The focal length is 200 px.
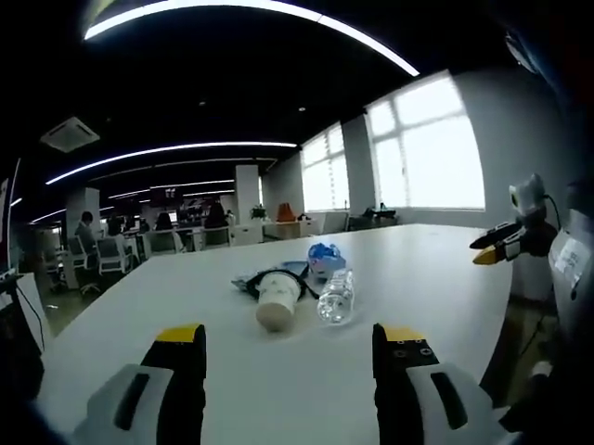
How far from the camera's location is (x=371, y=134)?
9.108ft

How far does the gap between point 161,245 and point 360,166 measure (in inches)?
132.10

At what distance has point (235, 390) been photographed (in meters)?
0.156

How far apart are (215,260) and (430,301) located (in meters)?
0.763

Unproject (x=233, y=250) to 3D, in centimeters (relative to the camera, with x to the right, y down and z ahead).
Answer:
(-32.1, 8.0, 100.5)

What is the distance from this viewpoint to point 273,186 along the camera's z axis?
19.140 feet

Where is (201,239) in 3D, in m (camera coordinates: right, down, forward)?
(-1.418, 0.064, 2.798)

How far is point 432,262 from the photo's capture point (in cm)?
50.3

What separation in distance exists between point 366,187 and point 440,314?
3108mm

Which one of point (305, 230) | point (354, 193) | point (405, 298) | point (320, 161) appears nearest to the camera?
point (405, 298)

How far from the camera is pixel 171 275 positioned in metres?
0.584

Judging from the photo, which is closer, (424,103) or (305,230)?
(424,103)

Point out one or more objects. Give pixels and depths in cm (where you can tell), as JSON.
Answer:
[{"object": "cord", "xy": [257, 278]}, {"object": "table", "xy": [445, 278], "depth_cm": 37.3}]

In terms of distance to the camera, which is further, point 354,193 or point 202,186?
point 202,186

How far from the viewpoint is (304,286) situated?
1.413 feet

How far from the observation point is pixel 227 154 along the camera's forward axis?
16.508 feet

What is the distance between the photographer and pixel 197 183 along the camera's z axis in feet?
16.508

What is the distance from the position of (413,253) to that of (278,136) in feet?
15.153
